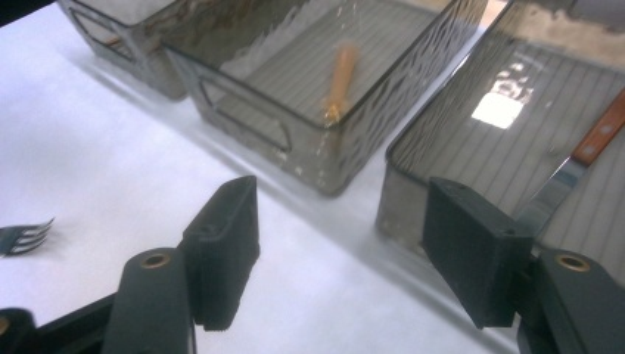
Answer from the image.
the spot at pixel (218, 170) observed depth = 25.3 cm
the spot at pixel (448, 155) observed depth = 24.4 cm
more remote of the spot at pixel (139, 31) and the spot at pixel (407, 217) = the spot at pixel (139, 31)
the spot at pixel (207, 103) camera range = 25.1 cm
dist the spot at pixel (139, 31) to the spot at pixel (448, 155) = 25.3 cm
